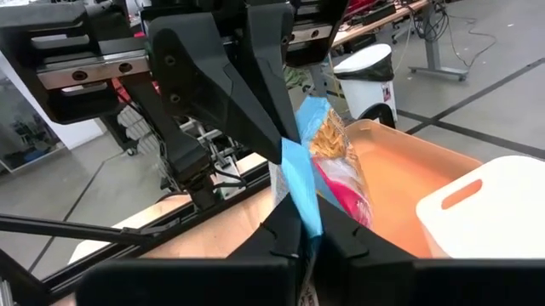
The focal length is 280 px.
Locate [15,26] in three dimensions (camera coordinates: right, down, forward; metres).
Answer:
(-0.096, -0.048, 0.102)

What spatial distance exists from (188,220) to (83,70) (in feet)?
1.521

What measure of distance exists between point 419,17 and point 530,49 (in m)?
0.995

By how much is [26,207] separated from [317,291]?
15.585 feet

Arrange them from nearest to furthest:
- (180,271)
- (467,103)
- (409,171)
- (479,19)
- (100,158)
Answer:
(180,271) < (409,171) < (467,103) < (479,19) < (100,158)

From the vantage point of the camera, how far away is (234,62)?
156 millimetres

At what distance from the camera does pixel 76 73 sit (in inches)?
5.05

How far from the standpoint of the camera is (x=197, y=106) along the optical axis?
15.3cm

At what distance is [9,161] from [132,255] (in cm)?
587.0

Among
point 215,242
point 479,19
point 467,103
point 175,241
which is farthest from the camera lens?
point 479,19

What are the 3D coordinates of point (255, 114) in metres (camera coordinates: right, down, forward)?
(-0.008, -0.018, 0.124)

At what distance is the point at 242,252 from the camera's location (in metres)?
0.060

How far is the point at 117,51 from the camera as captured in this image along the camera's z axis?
0.136 meters

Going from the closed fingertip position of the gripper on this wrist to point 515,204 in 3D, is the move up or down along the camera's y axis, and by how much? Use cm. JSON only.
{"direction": "down", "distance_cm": 3.8}

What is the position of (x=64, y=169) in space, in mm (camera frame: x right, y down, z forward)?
(-3372, 234, 4384)

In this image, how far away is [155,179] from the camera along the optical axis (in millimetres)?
2946

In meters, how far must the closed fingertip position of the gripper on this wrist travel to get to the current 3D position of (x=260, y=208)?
0.431

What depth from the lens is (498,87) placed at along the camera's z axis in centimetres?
214.7

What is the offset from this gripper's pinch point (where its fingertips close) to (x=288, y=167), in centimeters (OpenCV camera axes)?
(-0.5, -1.4, -0.6)

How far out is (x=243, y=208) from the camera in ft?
1.809

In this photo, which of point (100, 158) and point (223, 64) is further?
point (100, 158)

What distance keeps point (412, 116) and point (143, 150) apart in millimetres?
2452

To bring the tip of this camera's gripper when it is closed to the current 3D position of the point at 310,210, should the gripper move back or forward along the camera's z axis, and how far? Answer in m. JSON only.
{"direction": "back", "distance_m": 0.024}

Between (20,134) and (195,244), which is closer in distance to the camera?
(195,244)

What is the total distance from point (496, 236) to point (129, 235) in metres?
0.579

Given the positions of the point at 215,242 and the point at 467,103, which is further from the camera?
the point at 467,103

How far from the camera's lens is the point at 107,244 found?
59.1 cm
